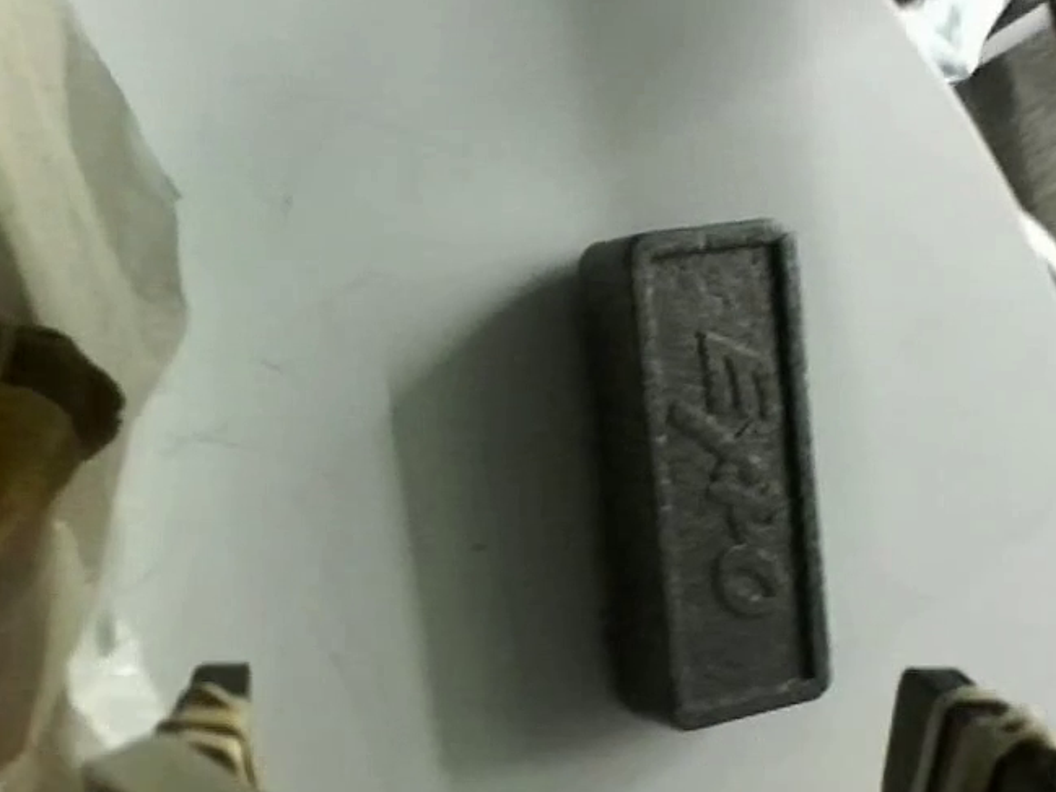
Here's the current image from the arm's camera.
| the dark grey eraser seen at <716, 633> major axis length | 12 cm |
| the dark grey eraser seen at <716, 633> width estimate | 5 cm |
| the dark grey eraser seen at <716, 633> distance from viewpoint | 31 cm |
